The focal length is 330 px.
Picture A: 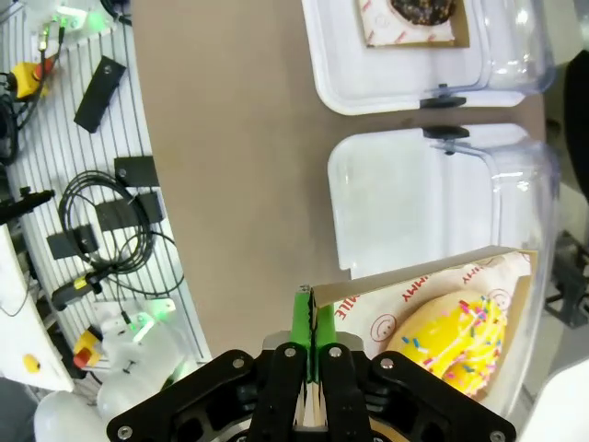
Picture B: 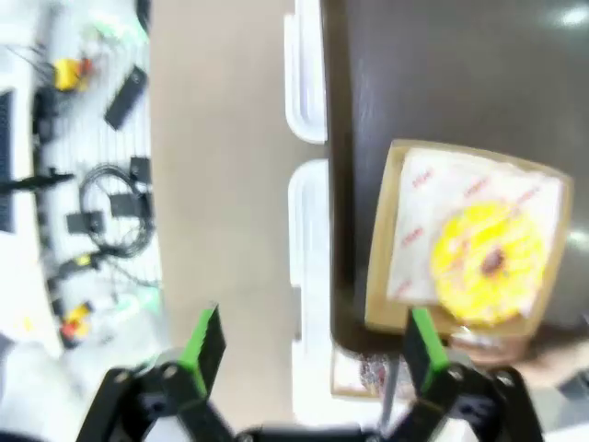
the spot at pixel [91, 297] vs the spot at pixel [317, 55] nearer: the spot at pixel [317, 55]
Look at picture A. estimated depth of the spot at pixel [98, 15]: 46.7 cm
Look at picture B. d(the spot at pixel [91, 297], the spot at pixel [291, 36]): 82.1 cm
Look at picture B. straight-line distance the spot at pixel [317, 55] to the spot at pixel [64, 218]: 77.4 cm
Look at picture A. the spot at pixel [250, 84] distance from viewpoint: 40.5 cm
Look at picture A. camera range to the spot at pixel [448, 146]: 40.6 cm
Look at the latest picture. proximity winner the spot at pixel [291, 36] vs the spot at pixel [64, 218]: the spot at pixel [291, 36]
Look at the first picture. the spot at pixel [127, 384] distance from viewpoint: 52.2 cm
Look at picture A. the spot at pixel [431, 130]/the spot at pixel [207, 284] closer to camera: the spot at pixel [431, 130]
